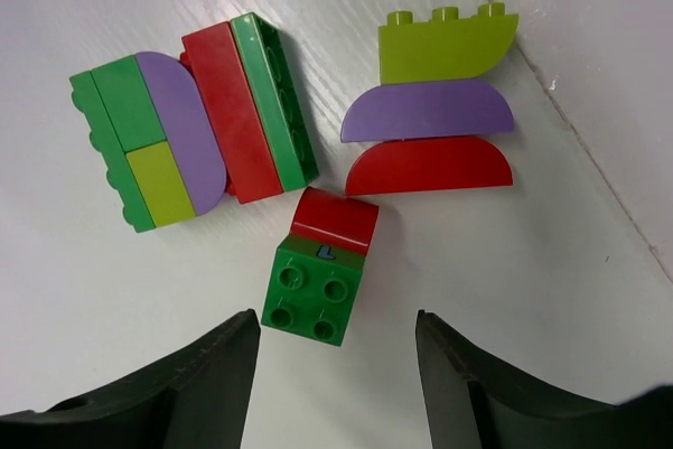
<question>Is the multicoloured block at (189, 123) still farther away than 20 cm along the line the tool tip is pointing?
A) No B) Yes</question>
<answer>A</answer>
<question>Sideways move to line up with the multicoloured block at (189, 123), please.
A) right 5.6 cm B) left 5.6 cm</question>
<answer>B</answer>
